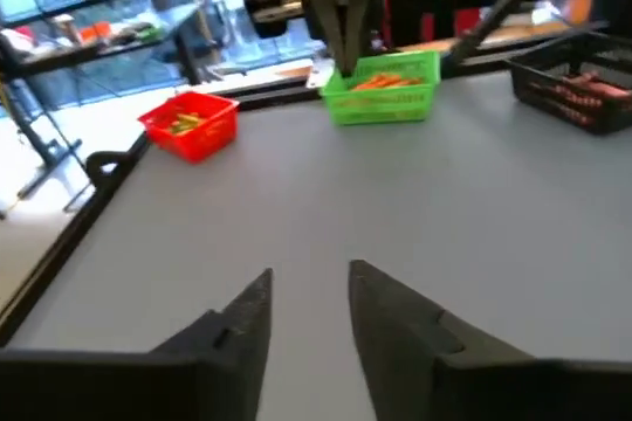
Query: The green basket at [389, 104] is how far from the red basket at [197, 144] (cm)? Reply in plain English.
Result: The segment joining the red basket at [197, 144] and the green basket at [389, 104] has a length of 27.7 centimeters.
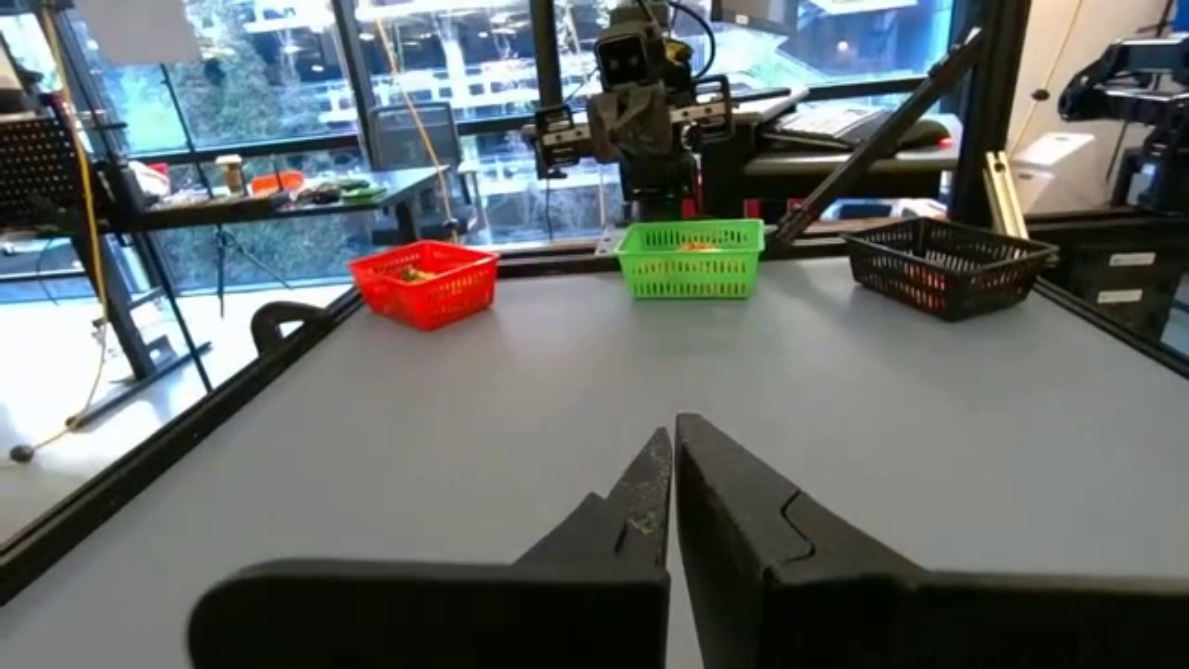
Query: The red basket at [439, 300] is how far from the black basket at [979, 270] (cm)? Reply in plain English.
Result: The segment joining the black basket at [979, 270] and the red basket at [439, 300] has a length of 50.2 centimeters.
